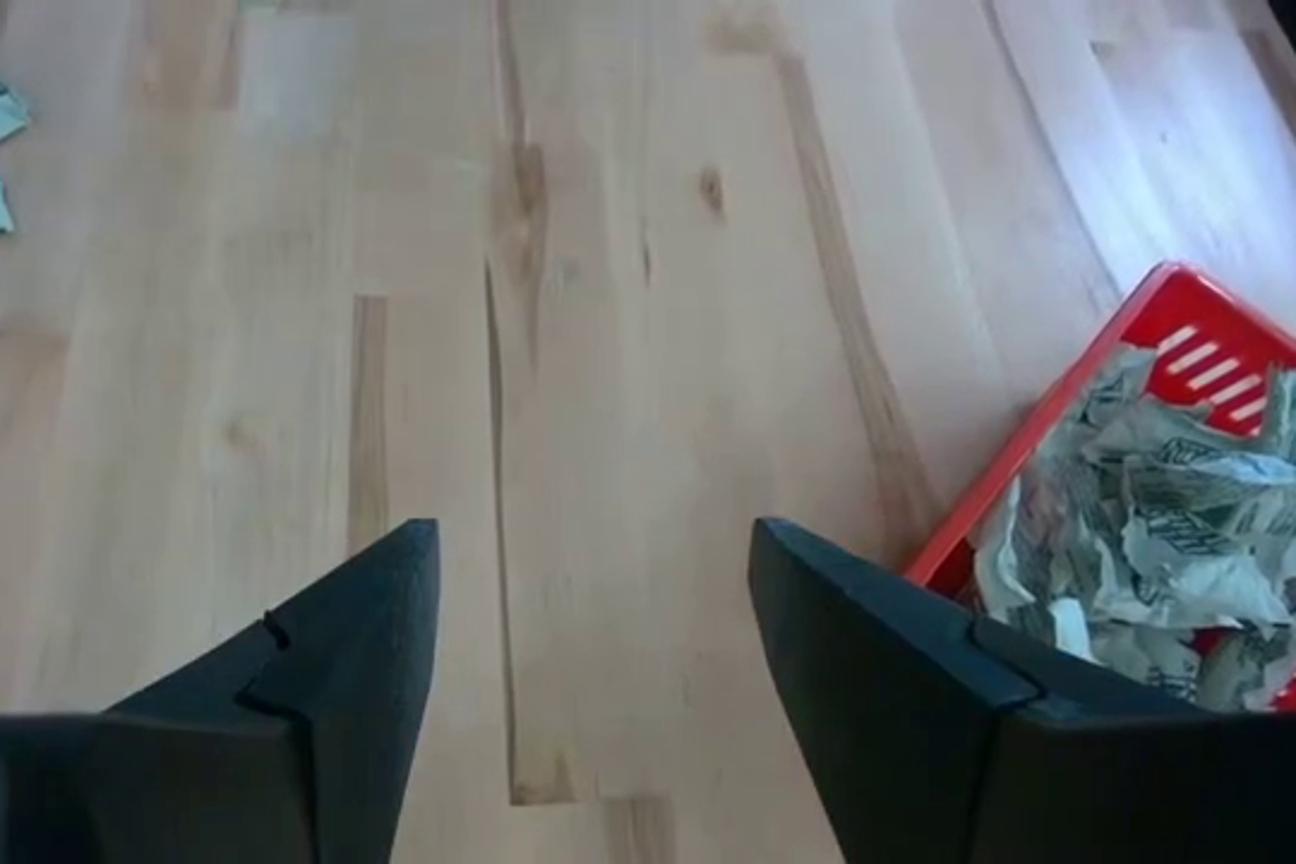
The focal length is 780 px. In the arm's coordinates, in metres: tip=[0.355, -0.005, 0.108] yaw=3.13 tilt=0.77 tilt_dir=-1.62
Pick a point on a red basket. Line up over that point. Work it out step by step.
Red basket: at (1220, 344)
Spot straight below the gripper: (563, 666)
Gap right in the image ≈ 0.186 m
Gap up in the image ≈ 0.084 m
Image right, in the arm's axes = (cos(yaw), sin(yaw)) = (cos(3.13), sin(3.13)) = (-1.000, 0.012)
Image up, in the arm's axes = (-sin(yaw), cos(yaw)) = (-0.012, -1.000)
Move = gap right · image right + gap up · image up = 0.186 · (-1.000, 0.012) + 0.084 · (-0.012, -1.000) = (-0.187, -0.082) m
New position = tip + move = (0.355, -0.005) + (-0.187, -0.082) = (0.168, -0.087) m
Distance to move = √((-0.187)² + (-0.082)²) = 0.204 m
Already lined up (within 0.02 m)? 0.204 ≥ 0.02, so no
